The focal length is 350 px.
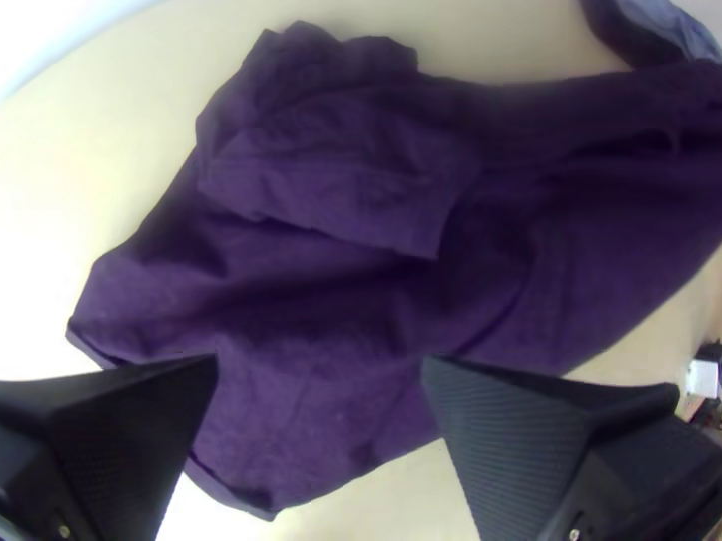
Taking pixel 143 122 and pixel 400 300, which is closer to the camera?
pixel 400 300

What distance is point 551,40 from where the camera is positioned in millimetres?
330

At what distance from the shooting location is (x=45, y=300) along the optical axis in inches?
8.99

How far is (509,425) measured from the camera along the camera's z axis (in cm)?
6.4

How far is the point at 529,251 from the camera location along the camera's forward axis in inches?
9.22

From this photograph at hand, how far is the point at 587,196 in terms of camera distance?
25.3cm

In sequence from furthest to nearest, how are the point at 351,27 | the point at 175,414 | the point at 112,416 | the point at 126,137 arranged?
the point at 351,27, the point at 126,137, the point at 175,414, the point at 112,416

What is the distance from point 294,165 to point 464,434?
0.175 m

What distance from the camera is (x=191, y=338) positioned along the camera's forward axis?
210 millimetres

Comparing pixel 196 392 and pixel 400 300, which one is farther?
pixel 400 300

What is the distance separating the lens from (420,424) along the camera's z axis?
227 millimetres

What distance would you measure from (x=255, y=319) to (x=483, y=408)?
0.161m

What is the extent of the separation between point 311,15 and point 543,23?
0.313m

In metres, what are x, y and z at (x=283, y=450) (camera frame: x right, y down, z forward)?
(-0.051, 0.126, 0.214)

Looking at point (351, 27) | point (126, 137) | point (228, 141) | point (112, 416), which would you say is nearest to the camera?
point (112, 416)

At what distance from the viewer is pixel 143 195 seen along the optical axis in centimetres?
25.1

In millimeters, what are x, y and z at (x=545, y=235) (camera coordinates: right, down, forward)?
(142, -27, 239)

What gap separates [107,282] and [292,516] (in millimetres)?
250

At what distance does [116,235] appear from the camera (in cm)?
24.5

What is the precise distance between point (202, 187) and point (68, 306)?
0.180 meters

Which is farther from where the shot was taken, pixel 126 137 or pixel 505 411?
pixel 126 137

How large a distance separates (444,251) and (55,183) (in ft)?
1.209

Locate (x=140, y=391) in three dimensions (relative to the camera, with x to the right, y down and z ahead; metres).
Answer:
(-0.044, 0.025, 0.057)
